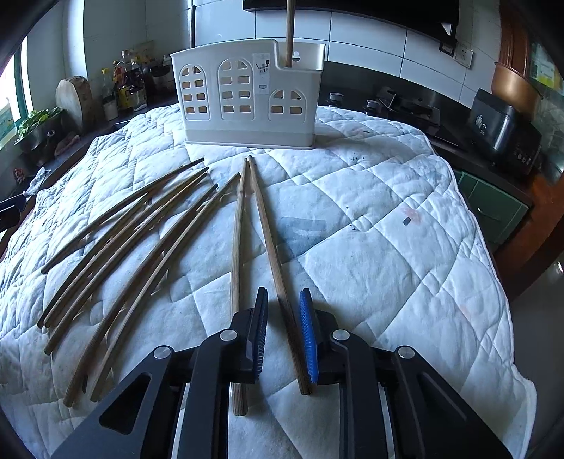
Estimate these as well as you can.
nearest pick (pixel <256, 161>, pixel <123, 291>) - pixel <123, 291>
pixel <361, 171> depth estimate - 23.2 cm
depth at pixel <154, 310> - 12.1 cm
